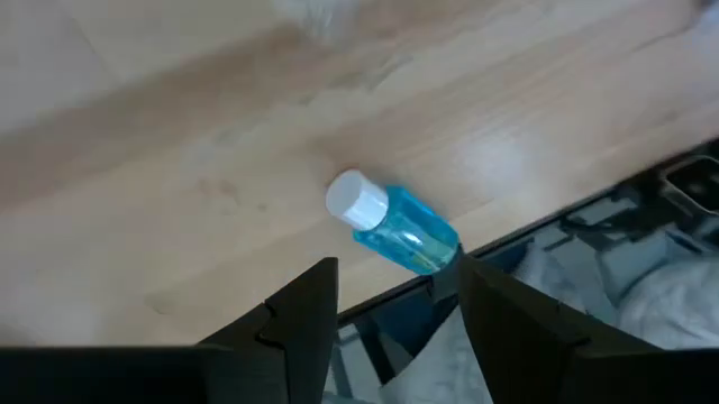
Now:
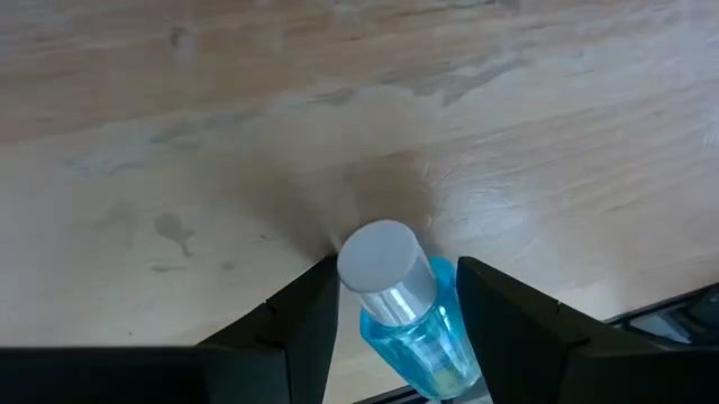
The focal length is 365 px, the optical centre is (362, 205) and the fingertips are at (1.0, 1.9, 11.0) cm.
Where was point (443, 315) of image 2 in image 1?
[401, 217]
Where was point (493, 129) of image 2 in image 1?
[404, 100]
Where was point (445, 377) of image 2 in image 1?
[421, 258]
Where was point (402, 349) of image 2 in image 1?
[384, 240]
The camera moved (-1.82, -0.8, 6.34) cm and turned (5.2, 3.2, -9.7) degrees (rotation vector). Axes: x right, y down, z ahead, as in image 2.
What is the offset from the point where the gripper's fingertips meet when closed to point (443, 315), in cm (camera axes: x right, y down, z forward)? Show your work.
Match in image 1: (401, 217)
Lens distortion: small
Corrected for the turn = (401, 217) rotated by (-5.2, -3.2, 9.7) degrees = (375, 255)
Disparity in x = 375 - 443 = -68 px
Pixels from centre = 375 - 362 = 13 px
Depth = (focal length * move right - pixels from centre * move ahead) / disparity = (365 * (-1.82) - 13 * 6.34) / (-68) = (-664.3 - 82.42) / (-68) = -746.72 / (-68) = 11.0 cm
Right of the camera = (x - centre x) * depth / focal length = (443 - 362) * 11.0 / 365 = 2.4 cm
Down from the camera = (y - centre y) * depth / focal length = (315 - 205) * 11.0 / 365 = 3.3 cm
From the fingertips = (right, down, depth) - fingertips = (2.4, 3.3, 11.0) - (1.0, 1.9, 11.0) = (1.4, 1.4, 0.0) cm
Is that point where the fingertips would close? maybe
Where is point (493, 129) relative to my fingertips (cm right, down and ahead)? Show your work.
Match in image 1: (404, 100)
Lens distortion: small
Corrected for the turn = (404, 100) rotated by (-5.2, -3.2, 9.7) degrees = (397, 142)
Disparity in x = 397 - 493 = -96 px
Pixels from centre = 397 - 362 = 35 px
Depth = (focal length * move right - pixels from centre * move ahead) / disparity = (365 * (-1.82) - 35 * 6.34) / (-96) = (-664.3 - 221.9) / (-96) = -886.2 / (-96) = 9.2 cm
Right of the camera = (x - centre x) * depth / focal length = (493 - 362) * 9.2 / 365 = 3.3 cm
Down from the camera = (y - centre y) * depth / focal length = (129 - 205) * 9.2 / 365 = -1.9 cm
From the fingertips = (right, down, depth) - fingertips = (3.3, -1.9, 9.2) - (1.0, 1.9, 11.0) = (2.3, -3.8, -1.8) cm
Is that point where the fingertips would close? no
